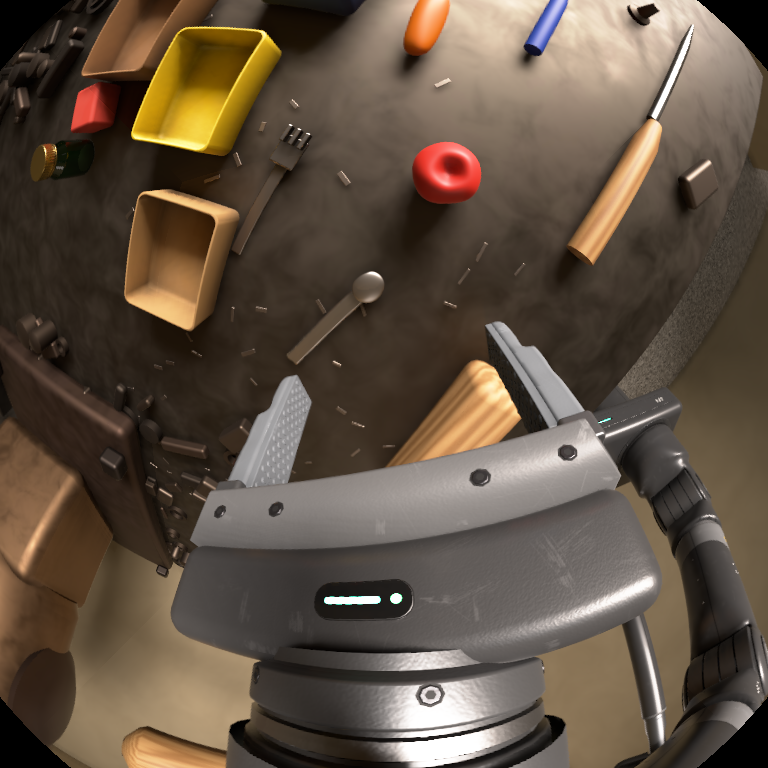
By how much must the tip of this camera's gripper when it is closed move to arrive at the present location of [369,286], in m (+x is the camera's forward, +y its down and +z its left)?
(0.131, -0.087, 0.018)

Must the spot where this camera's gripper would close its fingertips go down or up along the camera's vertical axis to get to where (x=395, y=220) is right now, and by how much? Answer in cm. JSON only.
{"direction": "up", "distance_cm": 14.9}

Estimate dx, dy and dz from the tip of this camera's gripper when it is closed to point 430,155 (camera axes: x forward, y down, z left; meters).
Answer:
(0.029, -0.168, -0.032)

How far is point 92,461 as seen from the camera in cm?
41.8

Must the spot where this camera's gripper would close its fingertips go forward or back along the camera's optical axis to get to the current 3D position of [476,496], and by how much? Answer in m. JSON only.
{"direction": "back", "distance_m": 0.098}

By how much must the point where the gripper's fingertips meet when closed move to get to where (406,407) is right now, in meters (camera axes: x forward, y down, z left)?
(0.236, 0.040, -0.025)

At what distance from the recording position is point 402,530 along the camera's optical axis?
55mm

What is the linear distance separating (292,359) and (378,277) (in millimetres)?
141

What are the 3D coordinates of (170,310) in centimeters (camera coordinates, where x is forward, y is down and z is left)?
(27.4, -8.4, 24.4)

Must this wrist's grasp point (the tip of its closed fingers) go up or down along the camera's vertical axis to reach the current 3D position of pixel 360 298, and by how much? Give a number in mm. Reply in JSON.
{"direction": "up", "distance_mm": 77}

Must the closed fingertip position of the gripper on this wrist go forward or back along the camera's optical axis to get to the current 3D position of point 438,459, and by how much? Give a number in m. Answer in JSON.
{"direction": "back", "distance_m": 0.087}

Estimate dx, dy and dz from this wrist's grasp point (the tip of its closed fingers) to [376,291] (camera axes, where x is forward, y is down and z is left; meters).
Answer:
(0.135, -0.083, 0.012)

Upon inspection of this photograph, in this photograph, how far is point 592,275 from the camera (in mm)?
278

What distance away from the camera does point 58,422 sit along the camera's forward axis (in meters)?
0.357

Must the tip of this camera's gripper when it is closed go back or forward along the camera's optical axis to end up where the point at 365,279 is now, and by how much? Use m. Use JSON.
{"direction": "forward", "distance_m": 0.128}

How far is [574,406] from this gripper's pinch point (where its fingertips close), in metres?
0.094

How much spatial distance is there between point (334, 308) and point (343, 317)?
0.014m

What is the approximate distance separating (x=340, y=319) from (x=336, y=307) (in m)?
0.014

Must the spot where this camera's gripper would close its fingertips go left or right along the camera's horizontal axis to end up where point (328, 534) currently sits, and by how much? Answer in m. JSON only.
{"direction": "left", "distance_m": 0.016}

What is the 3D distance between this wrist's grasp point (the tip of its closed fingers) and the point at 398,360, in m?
0.197
